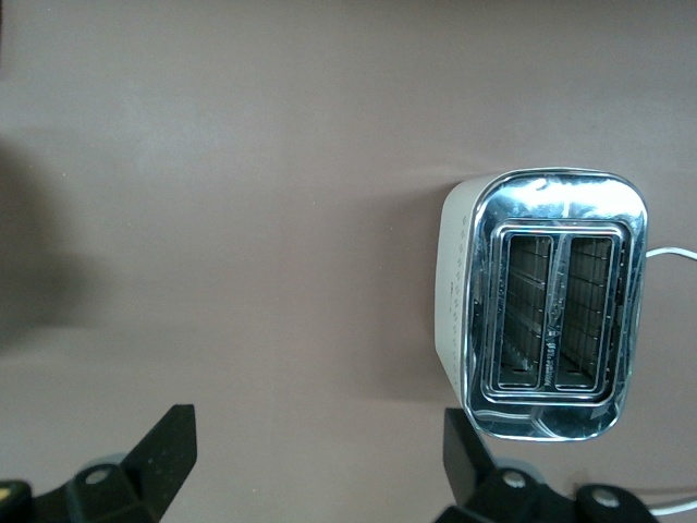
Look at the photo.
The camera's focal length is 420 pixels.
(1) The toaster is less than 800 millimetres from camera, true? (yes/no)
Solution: yes
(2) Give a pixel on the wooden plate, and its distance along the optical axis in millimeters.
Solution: I can't answer that: there isn't a wooden plate in the photo.
